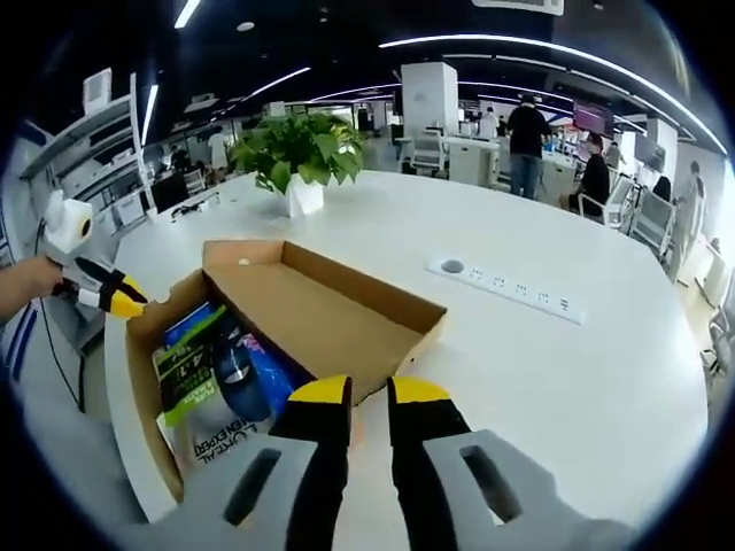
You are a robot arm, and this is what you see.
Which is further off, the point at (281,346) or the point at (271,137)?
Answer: point at (271,137)
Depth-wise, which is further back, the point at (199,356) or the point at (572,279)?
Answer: point at (572,279)
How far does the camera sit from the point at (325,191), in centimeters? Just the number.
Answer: 86.0
